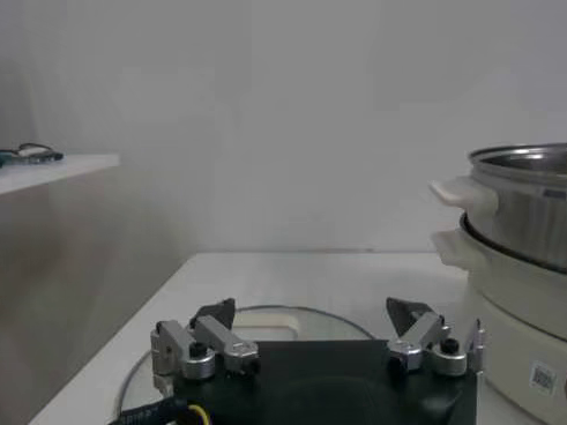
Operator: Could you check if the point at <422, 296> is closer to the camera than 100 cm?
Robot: Yes
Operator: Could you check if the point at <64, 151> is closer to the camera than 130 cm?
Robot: Yes
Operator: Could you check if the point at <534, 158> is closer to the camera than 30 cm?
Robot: No
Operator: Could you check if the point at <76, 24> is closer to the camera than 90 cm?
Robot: Yes
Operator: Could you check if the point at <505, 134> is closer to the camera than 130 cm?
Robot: Yes
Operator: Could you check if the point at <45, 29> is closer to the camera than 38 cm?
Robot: No
